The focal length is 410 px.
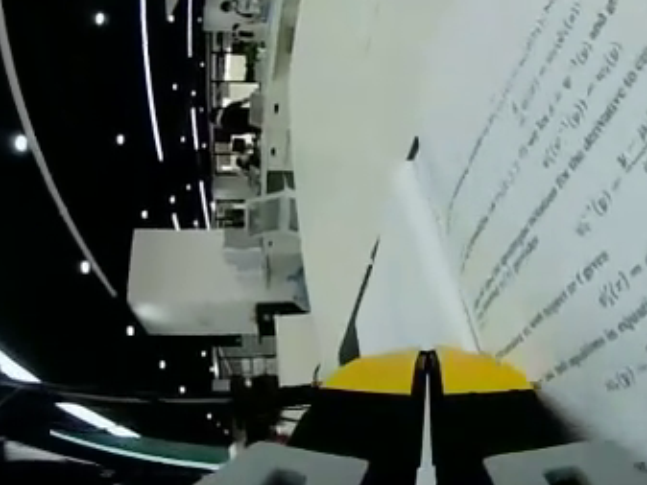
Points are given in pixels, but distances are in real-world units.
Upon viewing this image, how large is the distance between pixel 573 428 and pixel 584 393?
0.01 m

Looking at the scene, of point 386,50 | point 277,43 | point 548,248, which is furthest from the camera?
point 277,43

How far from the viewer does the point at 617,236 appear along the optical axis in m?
0.05

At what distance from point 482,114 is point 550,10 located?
0.117 feet

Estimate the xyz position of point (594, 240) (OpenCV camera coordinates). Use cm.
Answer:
(4.7, 0.1, 6.0)

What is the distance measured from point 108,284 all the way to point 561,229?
480.6cm

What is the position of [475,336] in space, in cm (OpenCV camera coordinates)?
(4.2, 2.8, 10.8)

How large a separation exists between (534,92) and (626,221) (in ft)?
0.12

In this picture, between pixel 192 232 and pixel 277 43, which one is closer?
pixel 277 43

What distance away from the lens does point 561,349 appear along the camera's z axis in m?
0.07

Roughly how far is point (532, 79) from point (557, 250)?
3.8 cm

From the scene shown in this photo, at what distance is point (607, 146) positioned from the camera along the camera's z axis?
54 millimetres

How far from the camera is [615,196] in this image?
5.4 centimetres

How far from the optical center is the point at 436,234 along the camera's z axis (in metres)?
0.13

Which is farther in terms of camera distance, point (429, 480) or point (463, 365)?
point (429, 480)

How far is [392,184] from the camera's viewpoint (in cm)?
19.3

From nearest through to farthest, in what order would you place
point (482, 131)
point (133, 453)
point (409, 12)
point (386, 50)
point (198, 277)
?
point (482, 131)
point (409, 12)
point (386, 50)
point (133, 453)
point (198, 277)

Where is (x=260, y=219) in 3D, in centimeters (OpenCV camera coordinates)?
(-52.7, -17.8, 333.5)

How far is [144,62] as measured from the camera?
4.50 m

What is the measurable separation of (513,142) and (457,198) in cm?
3.3

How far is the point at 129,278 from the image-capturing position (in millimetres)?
4445

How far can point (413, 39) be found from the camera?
164 mm

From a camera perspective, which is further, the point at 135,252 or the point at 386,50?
the point at 135,252
